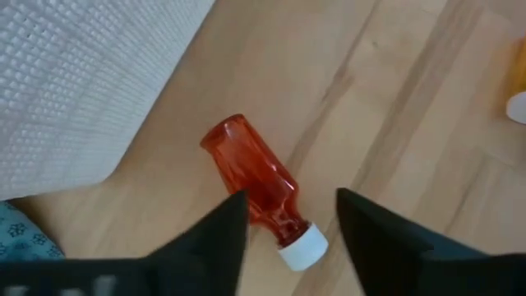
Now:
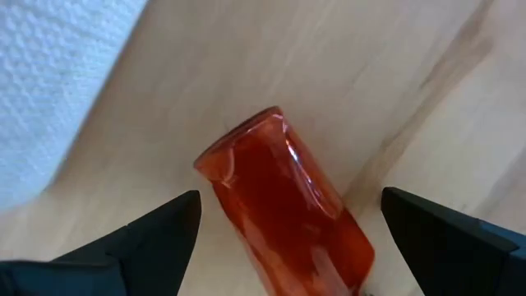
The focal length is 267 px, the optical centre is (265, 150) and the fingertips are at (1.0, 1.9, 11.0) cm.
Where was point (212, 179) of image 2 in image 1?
[210, 151]
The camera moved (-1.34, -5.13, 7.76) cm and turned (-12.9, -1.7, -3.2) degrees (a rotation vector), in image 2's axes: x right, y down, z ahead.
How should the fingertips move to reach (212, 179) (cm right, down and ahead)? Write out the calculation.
Match in image 1: (210, 151)
Lens distortion: small
Corrected for the turn = (210, 151) rotated by (12.9, 1.7, 3.2) degrees = (219, 87)
Parallax in y = 87 - 179 = -92 px
Pixels from centre = 87 - 150 = -63 px
Depth = (focal length * move down - pixels from centre * move ahead) / parallax = (267 * (-5.13) - (-63) * 7.76) / (-92) = (-1369.71 - (-488.88)) / (-92) = -880.83 / (-92) = 9.6 cm
Right of the camera = (x - centre x) * depth / focal length = (212 - 265) * 9.6 / 267 = -1.9 cm
Down from the camera = (y - centre y) * depth / focal length = (179 - 150) * 9.6 / 267 = 1.0 cm
From the fingertips = (right, down, depth) - fingertips = (-1.9, 1.0, 9.6) - (1.0, 1.9, 11.0) = (-2.9, -0.9, -1.4) cm
Is that point where the fingertips would close? maybe
